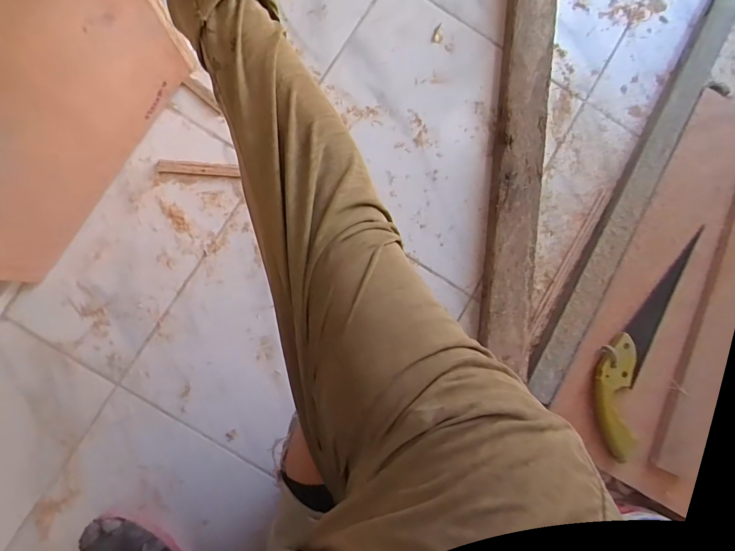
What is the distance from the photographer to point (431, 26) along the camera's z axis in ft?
2.33

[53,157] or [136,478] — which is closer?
[53,157]

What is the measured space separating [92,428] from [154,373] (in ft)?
0.39

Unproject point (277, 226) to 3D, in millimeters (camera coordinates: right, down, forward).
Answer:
(-64, -35, 300)

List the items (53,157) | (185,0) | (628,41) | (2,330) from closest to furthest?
(185,0) → (53,157) → (2,330) → (628,41)

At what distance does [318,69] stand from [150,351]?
1.748ft

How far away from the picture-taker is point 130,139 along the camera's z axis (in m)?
0.63

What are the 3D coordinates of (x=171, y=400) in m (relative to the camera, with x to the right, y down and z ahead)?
(-0.301, 0.193, 0.639)

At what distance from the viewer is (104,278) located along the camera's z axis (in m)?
0.65

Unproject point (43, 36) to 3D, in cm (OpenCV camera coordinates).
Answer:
(-33.3, -24.5, 42.7)

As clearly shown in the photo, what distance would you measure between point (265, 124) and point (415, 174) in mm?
430

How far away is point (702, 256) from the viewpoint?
70.6cm

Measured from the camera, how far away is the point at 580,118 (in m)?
0.73

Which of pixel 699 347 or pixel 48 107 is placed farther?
pixel 699 347

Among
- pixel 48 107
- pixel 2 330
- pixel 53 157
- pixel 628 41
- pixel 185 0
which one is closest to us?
pixel 185 0

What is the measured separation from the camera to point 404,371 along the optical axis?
0.770ft

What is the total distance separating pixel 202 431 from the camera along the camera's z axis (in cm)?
64.0

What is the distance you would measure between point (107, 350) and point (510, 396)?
63.2 centimetres

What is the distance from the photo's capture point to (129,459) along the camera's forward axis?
24.92 inches

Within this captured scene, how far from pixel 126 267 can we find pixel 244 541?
45.3 cm

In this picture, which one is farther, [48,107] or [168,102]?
[168,102]

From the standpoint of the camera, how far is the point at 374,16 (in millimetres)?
707

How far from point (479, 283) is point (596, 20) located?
518 mm
